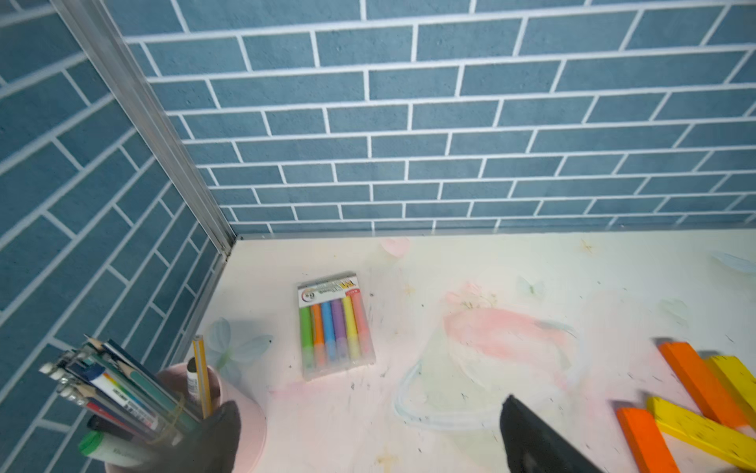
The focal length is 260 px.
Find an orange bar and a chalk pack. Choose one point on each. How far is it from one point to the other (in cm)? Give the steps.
Orange bar: at (657, 454), depth ≈ 27.7 cm
Chalk pack: at (334, 330), depth ≈ 38.9 cm
Gap across the image ≈ 36.7 cm
Depth gap = 38.9 − 27.7 = 11.2 cm
Straight-line distance = √(gap across the image² + depth gap²) = √(36.7² + 11.2²) = 38.4 cm
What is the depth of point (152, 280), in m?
0.407
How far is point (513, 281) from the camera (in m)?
0.433
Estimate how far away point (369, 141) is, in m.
0.421
